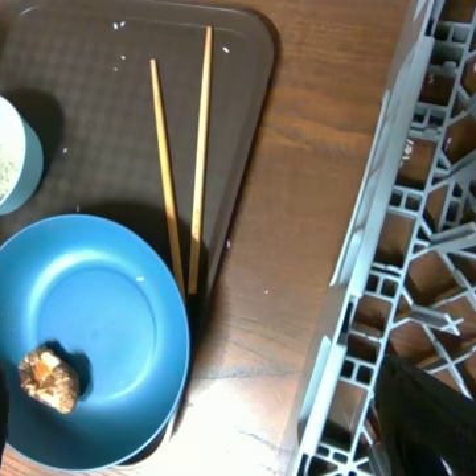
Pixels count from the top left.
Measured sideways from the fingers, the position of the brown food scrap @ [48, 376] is 12.8 centimetres to the left.
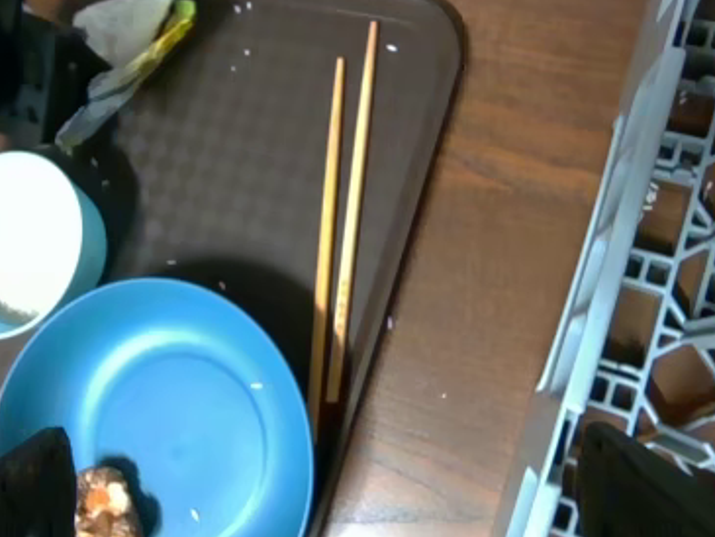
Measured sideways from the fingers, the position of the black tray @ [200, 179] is 8.8 centimetres to the left.
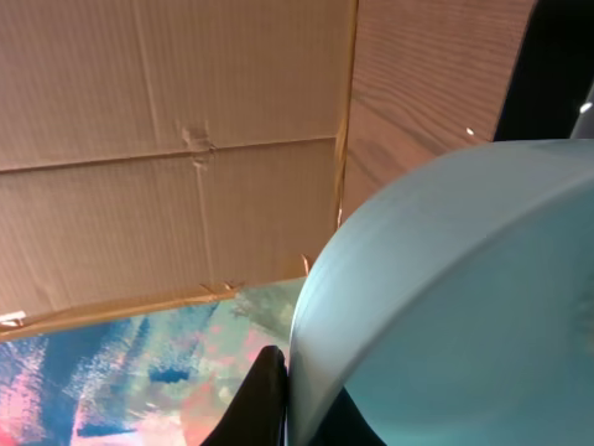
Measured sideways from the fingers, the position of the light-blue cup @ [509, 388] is 7.2 centimetres to the right.
